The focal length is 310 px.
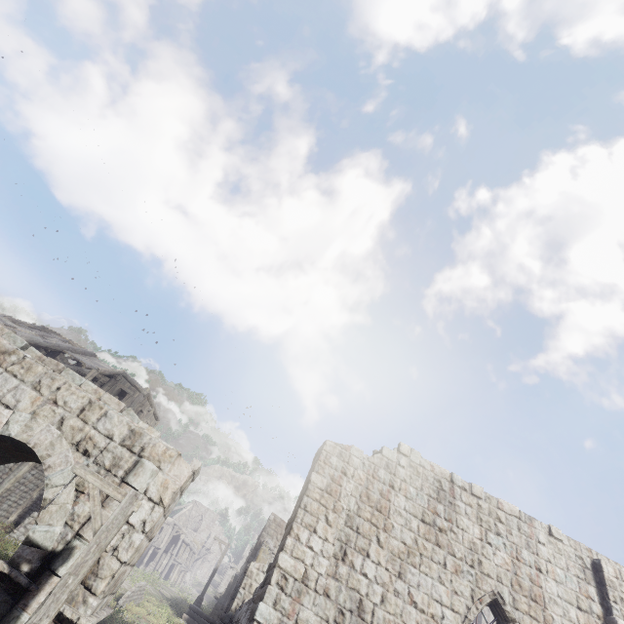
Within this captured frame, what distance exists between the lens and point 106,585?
6.86 m

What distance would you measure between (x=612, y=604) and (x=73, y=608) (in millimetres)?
14483

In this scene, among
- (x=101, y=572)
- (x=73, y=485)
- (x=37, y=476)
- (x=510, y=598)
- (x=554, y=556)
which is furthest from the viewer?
(x=37, y=476)

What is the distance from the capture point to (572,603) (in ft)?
30.6

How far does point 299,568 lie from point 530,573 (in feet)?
24.1

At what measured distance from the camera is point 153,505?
26.1 feet

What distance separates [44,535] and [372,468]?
28.7ft

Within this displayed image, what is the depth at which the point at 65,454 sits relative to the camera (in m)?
7.91

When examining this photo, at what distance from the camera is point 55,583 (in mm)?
6461

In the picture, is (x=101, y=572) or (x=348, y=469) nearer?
(x=101, y=572)

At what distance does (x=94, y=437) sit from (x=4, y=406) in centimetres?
240

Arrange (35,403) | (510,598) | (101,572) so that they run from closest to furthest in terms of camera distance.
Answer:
1. (101,572)
2. (35,403)
3. (510,598)

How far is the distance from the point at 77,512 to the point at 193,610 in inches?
753

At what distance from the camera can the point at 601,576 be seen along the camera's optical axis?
9906mm

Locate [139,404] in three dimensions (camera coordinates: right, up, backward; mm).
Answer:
(-11161, -5975, -20234)

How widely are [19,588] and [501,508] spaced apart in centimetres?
1319

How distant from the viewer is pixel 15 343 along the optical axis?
9.26 m

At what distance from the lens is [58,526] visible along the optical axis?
710 centimetres

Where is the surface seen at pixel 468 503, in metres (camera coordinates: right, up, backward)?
(5.29, -6.48, -10.55)

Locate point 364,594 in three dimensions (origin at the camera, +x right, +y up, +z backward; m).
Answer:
(1.39, -7.52, -8.31)

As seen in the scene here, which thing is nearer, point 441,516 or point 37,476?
point 441,516

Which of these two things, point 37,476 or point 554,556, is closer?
point 554,556

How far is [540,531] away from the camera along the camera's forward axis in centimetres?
1049
